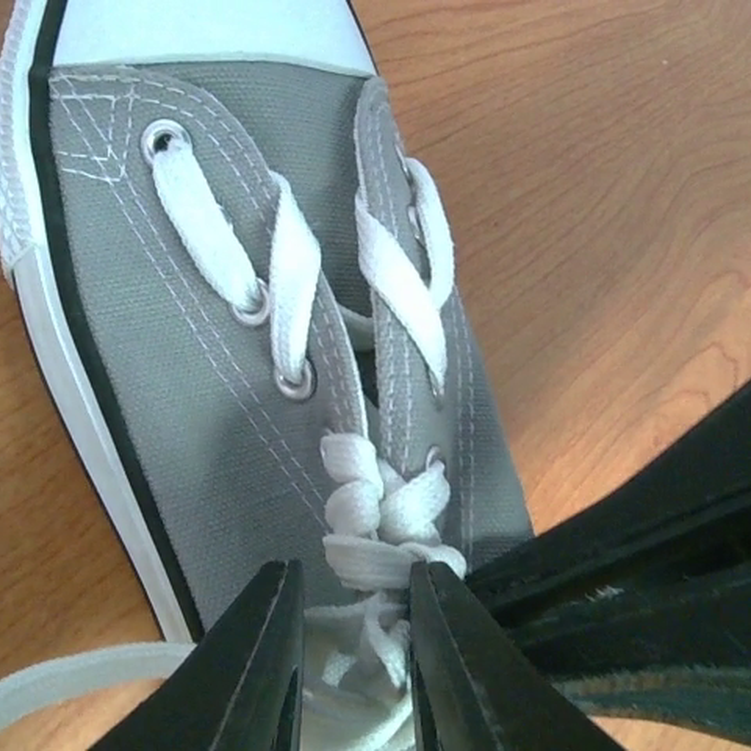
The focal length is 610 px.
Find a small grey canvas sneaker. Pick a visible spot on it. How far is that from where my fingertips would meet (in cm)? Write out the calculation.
Where the fingertips would meet: pixel (358, 599), depth ≈ 9.5 cm
Small grey canvas sneaker: pixel (226, 246), depth ≈ 11.0 cm
Forward = object depth − fingertip depth = 11.0 − 9.5 = 1.5 cm
Right of the fingertips ≈ -2.4 cm
Down from the fingertips ≈ -5.8 cm
Total distance = √(forward² + right² + down²) = √(1.5² + (-2.4)² + (-5.8)²) = 6.5 cm
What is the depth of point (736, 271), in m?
0.27
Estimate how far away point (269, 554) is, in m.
0.12
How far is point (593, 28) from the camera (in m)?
0.26
